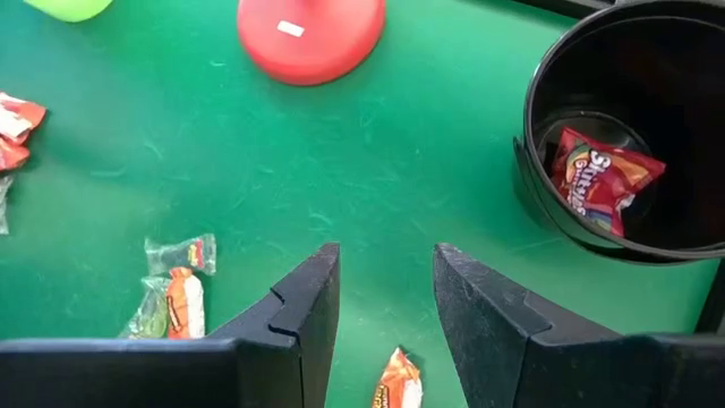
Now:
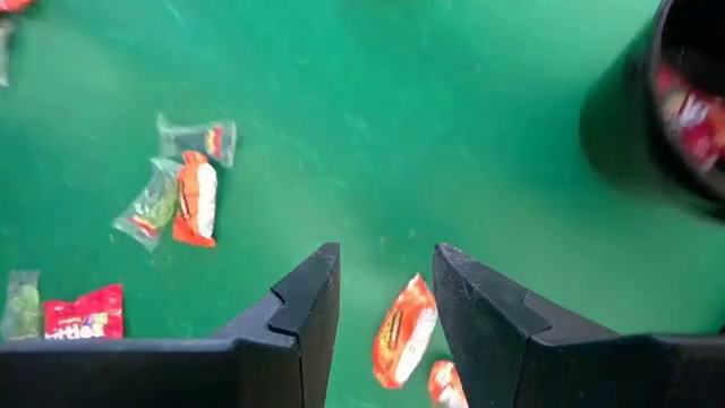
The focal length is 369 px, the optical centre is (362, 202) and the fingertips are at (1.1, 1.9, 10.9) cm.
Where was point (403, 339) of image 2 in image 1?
out of view
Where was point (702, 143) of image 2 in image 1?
[615, 187]
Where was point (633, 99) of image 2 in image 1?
[527, 173]
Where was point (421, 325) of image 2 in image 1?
[408, 397]
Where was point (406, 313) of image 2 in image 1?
[391, 388]
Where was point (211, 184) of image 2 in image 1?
[197, 294]
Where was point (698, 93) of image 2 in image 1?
[599, 149]
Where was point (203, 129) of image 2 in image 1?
[185, 245]
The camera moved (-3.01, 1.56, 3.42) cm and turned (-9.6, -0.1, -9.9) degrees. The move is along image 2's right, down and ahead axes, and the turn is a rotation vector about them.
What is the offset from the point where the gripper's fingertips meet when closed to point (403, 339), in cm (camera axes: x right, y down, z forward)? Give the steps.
Same point in image 1: out of view, so can't triangulate
Estimated depth ≈ 27.1 cm
Right of the camera = (x - centre x) × depth / focal length = (403 - 362) × 27.1 / 369 = 3.0 cm
Down from the camera = (y - centre y) × depth / focal length = (339 - 202) × 27.1 / 369 = 10.1 cm
Offset = (right, down, depth) - fingertips = (3.0, 10.1, 27.1) - (1.1, 1.9, 10.9) = (1.9, 8.2, 16.2) cm
Would closing now pinch that exact spot? no
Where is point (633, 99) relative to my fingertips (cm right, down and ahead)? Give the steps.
Same point in image 1: (527, 173)
Lens distortion: small
With the camera's turn undone = (527, 173) rotated by (9.6, 0.1, 9.9) degrees = (539, 140)
Disparity in x = 539 - 633 = -94 px
Pixels from centre = 539 - 362 = 177 px
Depth = (focal length × move right - pixels from centre × move ahead) / disparity = (369 × (-3.01) - 177 × 3.42) / (-94) = (-1110.69 - 605.34) / (-94) = -1716.03 / (-94) = 18.3 cm
Right of the camera ≈ 13.7 cm
Down from the camera ≈ -5.2 cm
Offset = (right, down, depth) - fingertips = (13.7, -5.2, 18.3) - (1.1, 1.9, 10.9) = (12.6, -7.1, 7.4) cm
Would closing now pinch that exact spot? no
